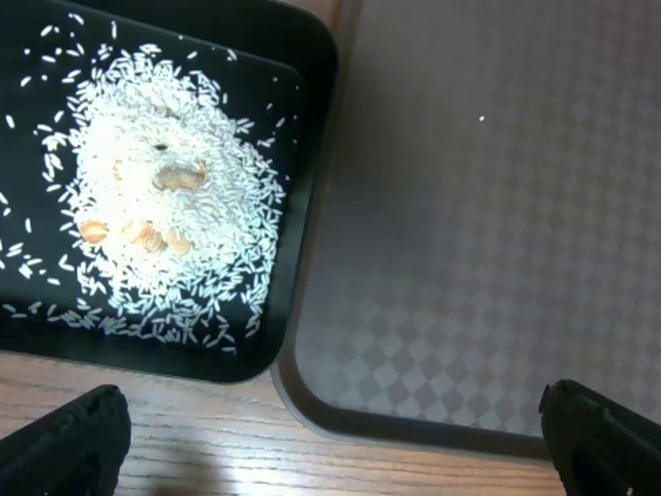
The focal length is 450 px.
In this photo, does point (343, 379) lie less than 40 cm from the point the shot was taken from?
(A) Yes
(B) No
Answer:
(A)
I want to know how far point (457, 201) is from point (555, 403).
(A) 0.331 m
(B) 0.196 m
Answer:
(B)
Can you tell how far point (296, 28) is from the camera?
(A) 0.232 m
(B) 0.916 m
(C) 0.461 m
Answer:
(A)
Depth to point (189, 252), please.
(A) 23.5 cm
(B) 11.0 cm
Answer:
(A)
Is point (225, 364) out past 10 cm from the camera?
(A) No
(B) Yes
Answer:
(B)
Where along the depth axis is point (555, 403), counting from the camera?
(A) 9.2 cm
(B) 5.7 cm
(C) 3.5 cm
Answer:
(A)
